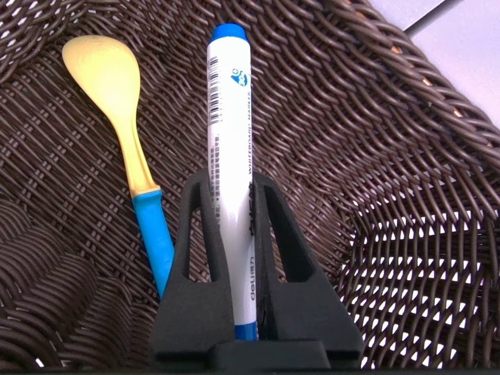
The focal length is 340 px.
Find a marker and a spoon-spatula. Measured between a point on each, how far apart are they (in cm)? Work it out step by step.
Marker: pixel (230, 172), depth: about 16.5 cm
Spoon-spatula: pixel (121, 125), depth: about 18.5 cm
Difference in the image plane: about 6.4 cm
Depth difference = 18.5 - 16.5 = 2.0 cm
Total distance = sqrt(difference in the image plane^2 + depth difference^2) = sqrt(6.4^2 + 2.0^2) = 6.7 cm
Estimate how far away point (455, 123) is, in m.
0.15
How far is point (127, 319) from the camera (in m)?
0.17
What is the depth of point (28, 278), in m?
0.13
